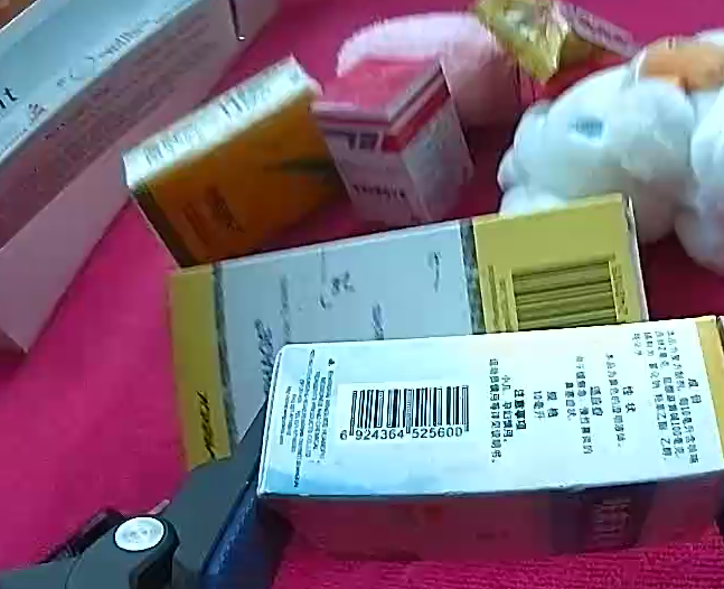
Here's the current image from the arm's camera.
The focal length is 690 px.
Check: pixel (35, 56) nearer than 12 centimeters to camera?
No

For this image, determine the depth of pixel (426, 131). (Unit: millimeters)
212

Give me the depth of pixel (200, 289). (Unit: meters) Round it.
0.17

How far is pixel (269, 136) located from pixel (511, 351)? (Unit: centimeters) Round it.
16

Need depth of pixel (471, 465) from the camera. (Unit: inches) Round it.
3

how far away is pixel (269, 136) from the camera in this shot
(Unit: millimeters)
228

